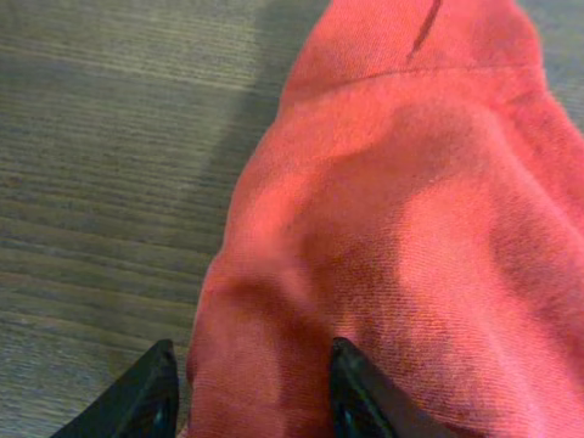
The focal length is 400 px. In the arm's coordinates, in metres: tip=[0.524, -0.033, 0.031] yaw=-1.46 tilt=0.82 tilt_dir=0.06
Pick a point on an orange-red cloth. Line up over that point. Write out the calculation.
Orange-red cloth: at (438, 119)
Going straight down, the gripper lands at: (252, 359)
Gap right in the image ≈ 0.049 m
Gap up in the image ≈ 0.063 m
Image right, in the arm's axes = (cos(yaw), sin(yaw)) = (cos(-1.46), sin(-1.46)) = (0.111, -0.994)
Image up, in the arm's axes = (-sin(yaw), cos(yaw)) = (0.994, 0.111)
Move = gap right × image right + gap up × image up = 0.049 × (0.111, -0.994) + 0.063 × (0.994, 0.111) = (0.068, -0.042) m
New position = tip + move = (0.524, -0.033) + (0.068, -0.042) = (0.592, -0.075) m
Length of the move = √(0.068² + (-0.042)²) = 0.080 m
Already lined up (within 0.02 m)? 0.080 ≥ 0.02, so no
